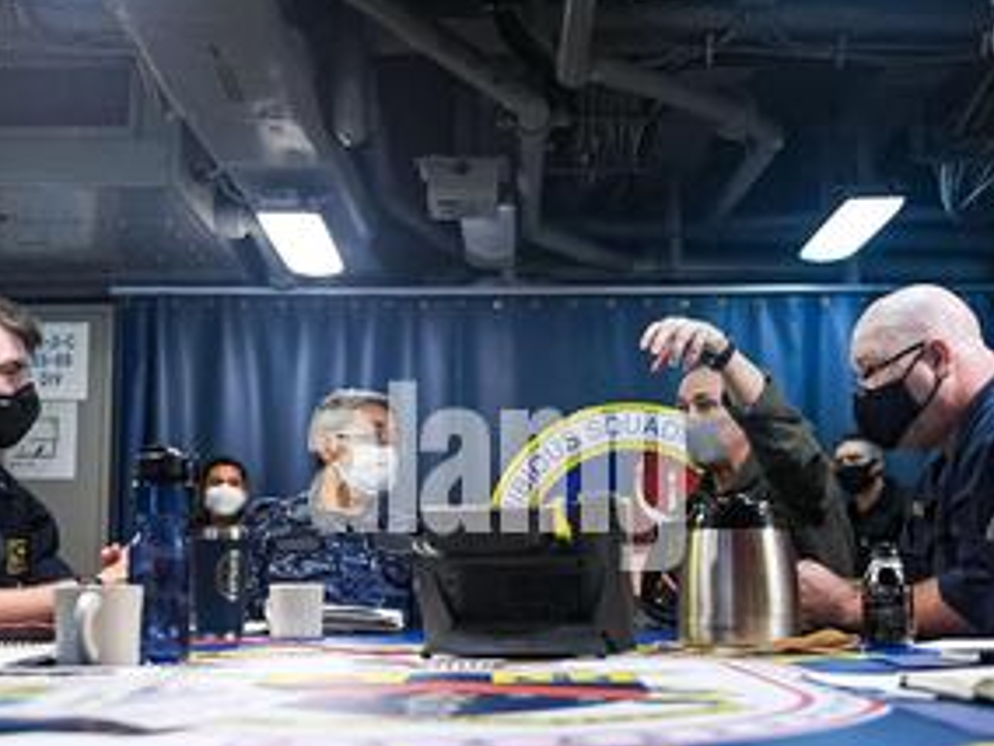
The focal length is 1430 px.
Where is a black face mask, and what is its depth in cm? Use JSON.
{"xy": [890, 408], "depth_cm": 215.4}
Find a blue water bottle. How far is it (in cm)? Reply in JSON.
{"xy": [162, 551], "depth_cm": 154.7}
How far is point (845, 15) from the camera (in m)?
3.104
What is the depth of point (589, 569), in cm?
165.0
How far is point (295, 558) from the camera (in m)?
2.940
